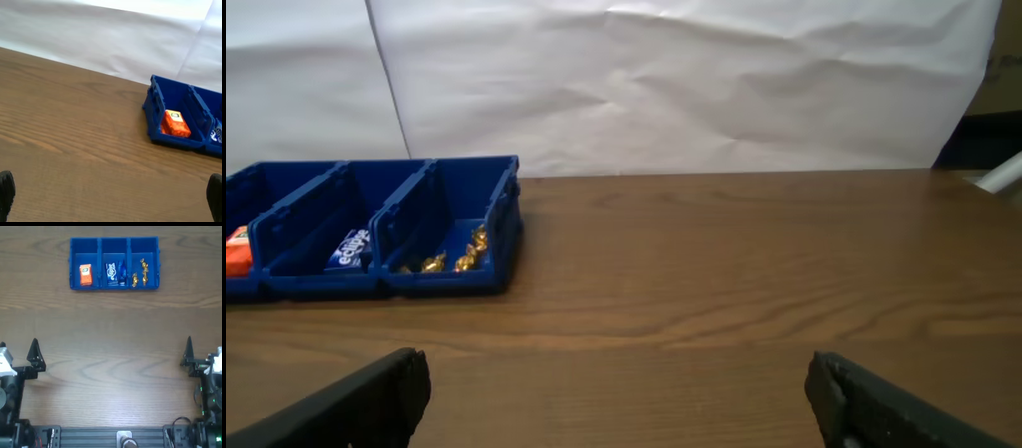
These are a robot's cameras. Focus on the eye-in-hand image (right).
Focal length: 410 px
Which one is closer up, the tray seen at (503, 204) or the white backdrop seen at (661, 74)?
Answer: the tray
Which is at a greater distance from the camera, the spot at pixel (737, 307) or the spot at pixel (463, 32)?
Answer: the spot at pixel (463, 32)
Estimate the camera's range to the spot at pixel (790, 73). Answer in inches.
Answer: 22.1 inches
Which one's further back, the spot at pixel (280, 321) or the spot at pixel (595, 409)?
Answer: the spot at pixel (280, 321)
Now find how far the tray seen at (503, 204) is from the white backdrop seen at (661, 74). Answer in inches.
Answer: 11.5 inches
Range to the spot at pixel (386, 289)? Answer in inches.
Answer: 14.5 inches
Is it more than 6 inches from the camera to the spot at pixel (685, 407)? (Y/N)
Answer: Y
